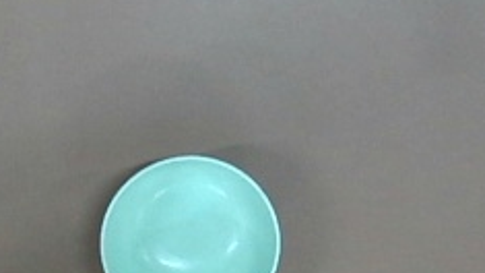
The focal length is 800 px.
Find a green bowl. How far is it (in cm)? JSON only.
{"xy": [190, 228], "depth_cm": 63.8}
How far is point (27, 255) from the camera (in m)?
0.643
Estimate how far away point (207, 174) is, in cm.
63.2
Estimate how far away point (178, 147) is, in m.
0.636
